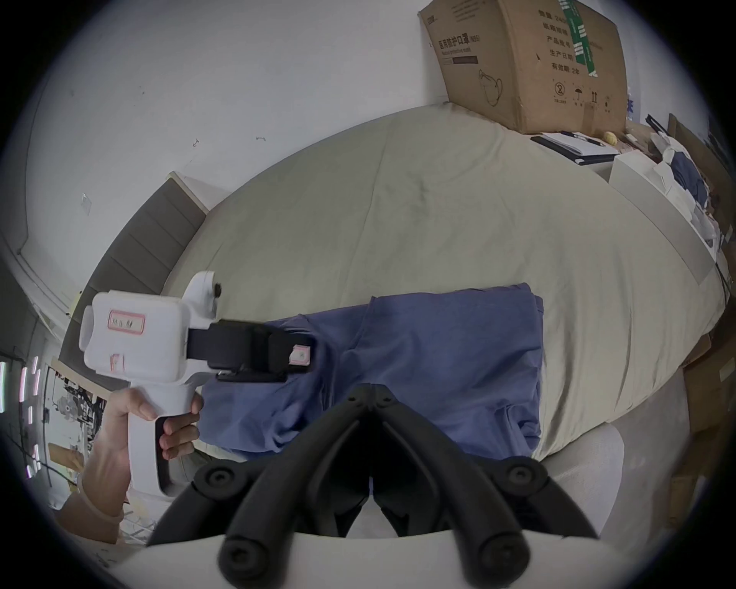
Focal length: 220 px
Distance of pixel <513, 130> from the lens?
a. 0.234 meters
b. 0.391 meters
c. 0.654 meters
b.
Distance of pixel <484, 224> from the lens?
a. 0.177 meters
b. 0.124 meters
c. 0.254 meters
c.
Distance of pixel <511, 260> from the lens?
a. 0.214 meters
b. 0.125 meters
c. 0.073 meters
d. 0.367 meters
a.
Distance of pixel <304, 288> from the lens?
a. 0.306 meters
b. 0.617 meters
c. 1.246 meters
a.
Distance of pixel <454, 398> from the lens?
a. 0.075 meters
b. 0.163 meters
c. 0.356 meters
b.
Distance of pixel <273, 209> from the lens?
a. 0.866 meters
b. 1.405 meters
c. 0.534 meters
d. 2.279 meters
c.
